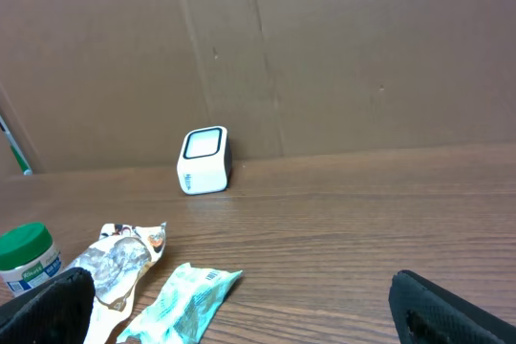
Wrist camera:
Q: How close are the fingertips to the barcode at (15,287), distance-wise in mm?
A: Straight-line range from the fingertips to the barcode at (15,287): 413 millimetres.
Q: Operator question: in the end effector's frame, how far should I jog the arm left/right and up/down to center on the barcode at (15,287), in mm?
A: Aligning the claw with the barcode at (15,287) in the tool frame takes 282 millimetres to the left and 216 millimetres down.
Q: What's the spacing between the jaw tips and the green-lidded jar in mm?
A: The green-lidded jar sits 383 millimetres from the gripper's fingertips.
